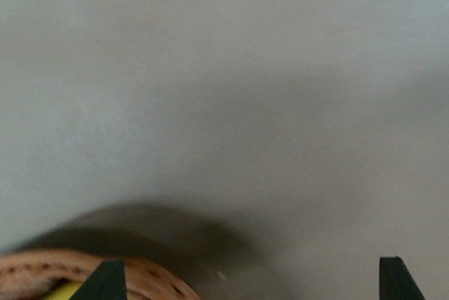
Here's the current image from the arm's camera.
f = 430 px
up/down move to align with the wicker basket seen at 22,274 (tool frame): Down 60 mm.
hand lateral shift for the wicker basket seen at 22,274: Left 155 mm.
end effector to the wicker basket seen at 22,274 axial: 108 mm.
